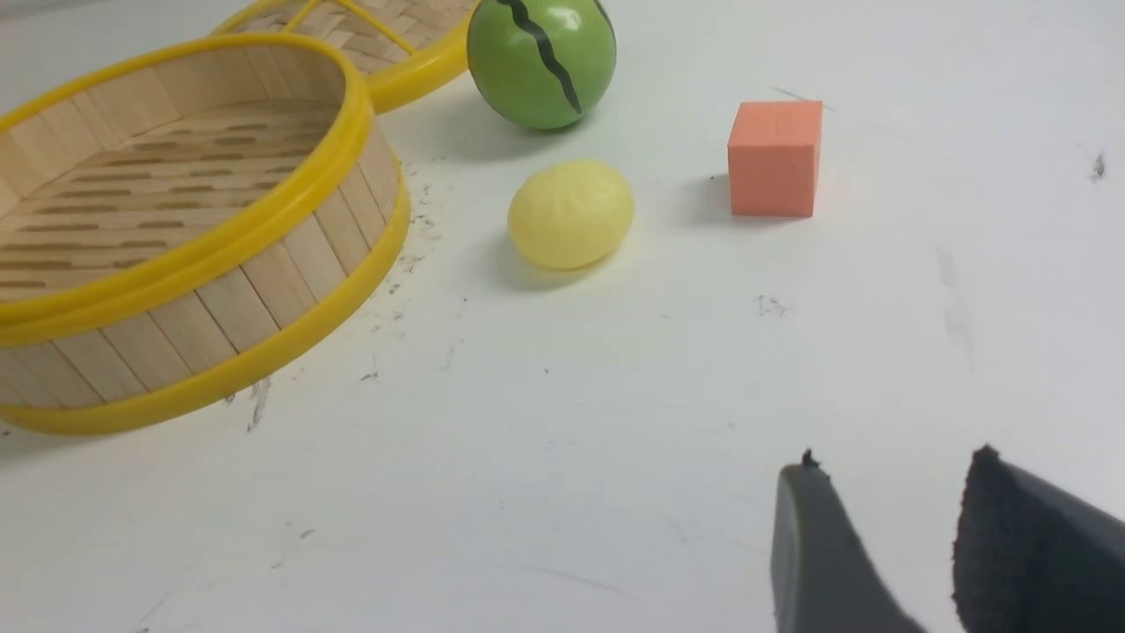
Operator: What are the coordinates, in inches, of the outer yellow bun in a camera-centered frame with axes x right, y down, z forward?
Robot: -0.1, -2.0, 12.2
